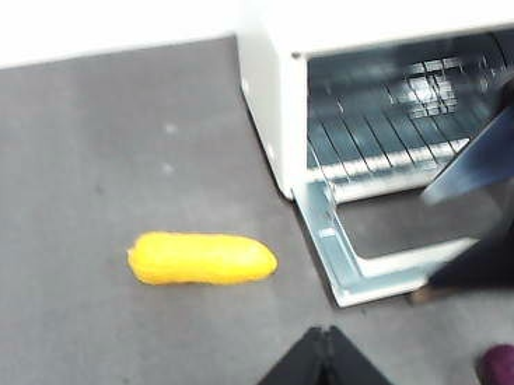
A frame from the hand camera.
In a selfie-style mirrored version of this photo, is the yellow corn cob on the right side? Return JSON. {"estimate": "yes"}
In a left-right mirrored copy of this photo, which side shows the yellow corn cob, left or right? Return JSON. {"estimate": "right"}
